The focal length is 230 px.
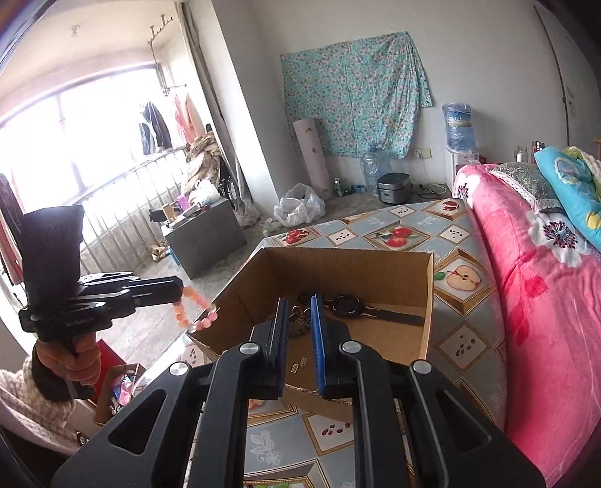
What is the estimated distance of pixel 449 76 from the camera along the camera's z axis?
119.1cm

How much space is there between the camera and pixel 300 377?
1.001 feet

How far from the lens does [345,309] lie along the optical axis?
1.234 feet

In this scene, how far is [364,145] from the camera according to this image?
192.2 cm

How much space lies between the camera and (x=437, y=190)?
5.665 feet

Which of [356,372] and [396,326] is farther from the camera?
[396,326]

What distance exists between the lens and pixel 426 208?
1.949ft

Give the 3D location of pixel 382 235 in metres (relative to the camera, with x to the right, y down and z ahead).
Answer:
(0.214, -0.032, 0.560)

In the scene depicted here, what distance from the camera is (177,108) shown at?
6.404ft

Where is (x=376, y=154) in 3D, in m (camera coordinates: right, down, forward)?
(0.657, -0.786, 1.753)

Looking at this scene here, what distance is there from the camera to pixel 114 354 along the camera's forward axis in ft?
2.925

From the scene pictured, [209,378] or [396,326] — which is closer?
[209,378]

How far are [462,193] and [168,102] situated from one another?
2.809m

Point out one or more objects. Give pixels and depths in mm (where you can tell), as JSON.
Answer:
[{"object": "open brown box", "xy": [375, 270], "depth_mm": 347}, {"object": "pink-and-orange bead bracelet", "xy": [195, 311]}, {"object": "pink bed", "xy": [533, 300]}]

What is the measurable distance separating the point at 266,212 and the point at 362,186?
958mm

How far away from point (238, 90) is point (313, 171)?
1004 millimetres

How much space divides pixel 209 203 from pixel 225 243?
13.31 inches

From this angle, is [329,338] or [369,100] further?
[369,100]
